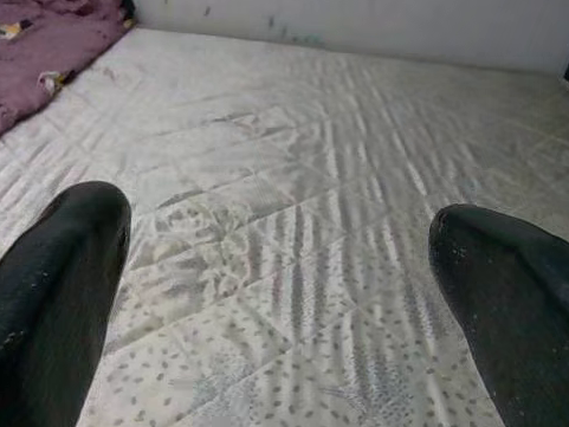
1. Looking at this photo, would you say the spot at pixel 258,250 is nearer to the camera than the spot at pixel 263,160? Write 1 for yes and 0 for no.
1
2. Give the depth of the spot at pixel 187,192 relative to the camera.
71.6 centimeters
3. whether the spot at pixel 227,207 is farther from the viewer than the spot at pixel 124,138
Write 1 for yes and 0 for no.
0
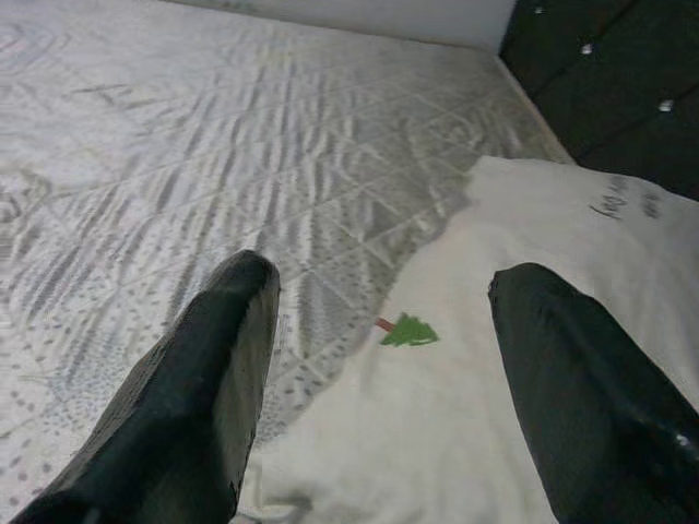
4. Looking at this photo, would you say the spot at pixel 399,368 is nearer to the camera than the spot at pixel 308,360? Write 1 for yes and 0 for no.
1
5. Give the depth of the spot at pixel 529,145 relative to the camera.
91.3 centimeters
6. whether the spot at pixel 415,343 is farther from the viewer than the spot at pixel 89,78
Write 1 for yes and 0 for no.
0
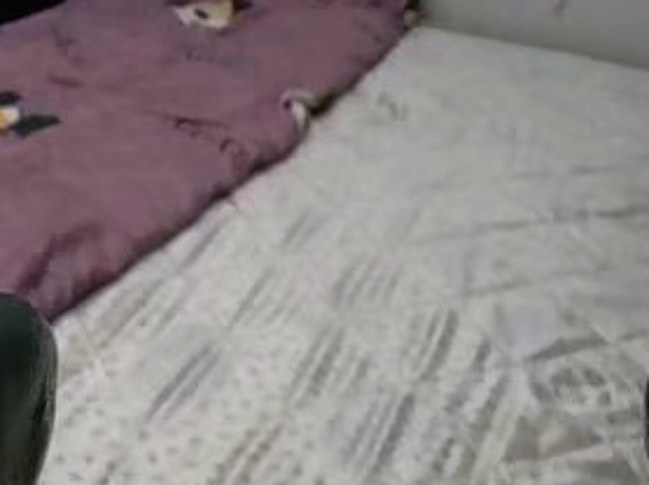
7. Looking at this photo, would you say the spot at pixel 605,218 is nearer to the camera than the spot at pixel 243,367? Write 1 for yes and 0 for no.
0
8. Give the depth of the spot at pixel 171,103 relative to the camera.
103.7 centimeters
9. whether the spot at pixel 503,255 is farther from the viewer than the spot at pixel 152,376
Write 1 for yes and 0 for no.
1
